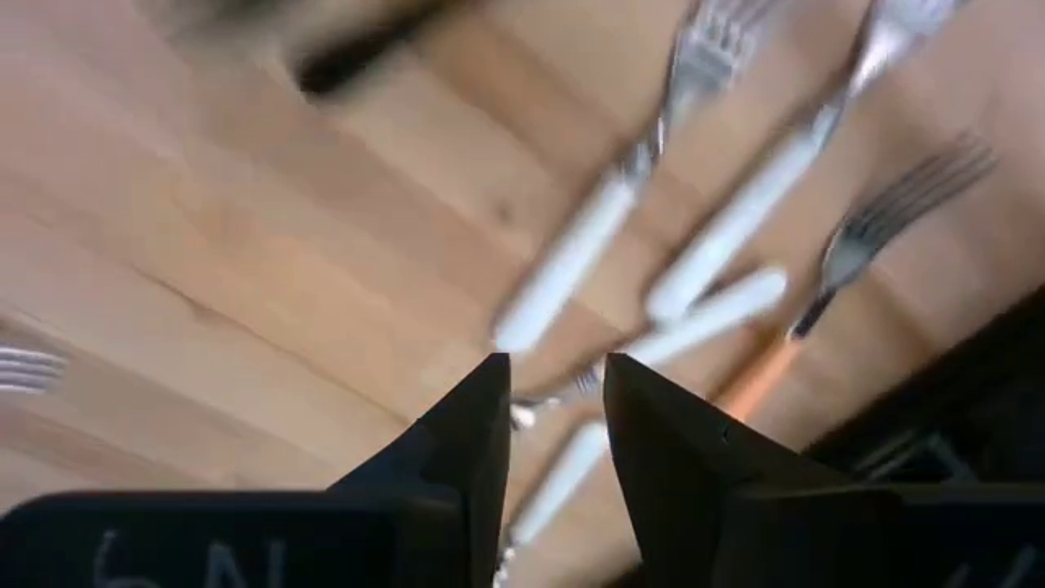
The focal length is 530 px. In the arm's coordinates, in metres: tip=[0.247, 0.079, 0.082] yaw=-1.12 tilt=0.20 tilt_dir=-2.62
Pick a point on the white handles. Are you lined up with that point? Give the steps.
White handles: at (575, 258)
Where the gripper would land: (546, 201)
Error right in the picture ≈ 0.011 m
Error up in the picture ≈ -0.021 m
Picture right, in the arm's axes = (cos(yaw), sin(yaw)) = (cos(-1.12), sin(-1.12)) = (0.436, -0.900)
Picture up, in the arm's axes = (-sin(yaw), cos(yaw)) = (0.900, 0.436)
Move = error right × picture right + error up × picture up = 0.011 × (0.436, -0.900) + (-0.021) × (0.900, 0.436) = (-0.014, -0.019) m
Goal = tip + move = (0.247, 0.079) + (-0.014, -0.019) = (0.233, 0.060) m
Length of the move = √((-0.014)² + (-0.019)²) = 0.024 m
Lined up (within 0.02 m)? 0.024 ≥ 0.02, so no
